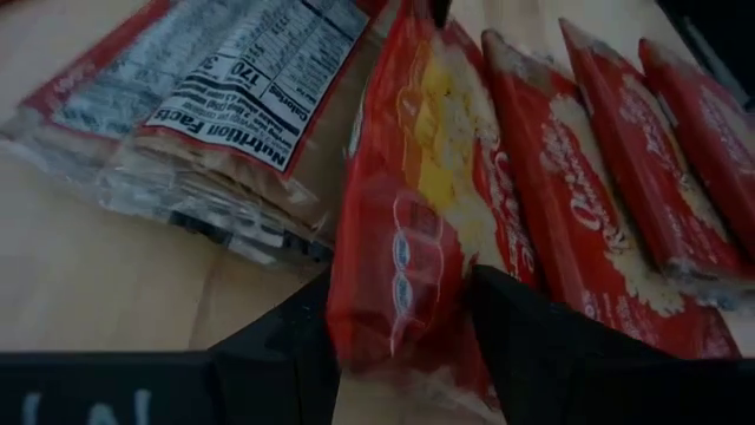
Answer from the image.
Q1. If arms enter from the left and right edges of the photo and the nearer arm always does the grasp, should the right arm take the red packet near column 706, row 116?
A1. yes

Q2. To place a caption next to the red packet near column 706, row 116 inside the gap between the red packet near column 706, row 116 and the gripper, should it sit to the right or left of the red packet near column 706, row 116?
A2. left

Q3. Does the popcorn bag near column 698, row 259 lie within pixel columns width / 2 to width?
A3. yes

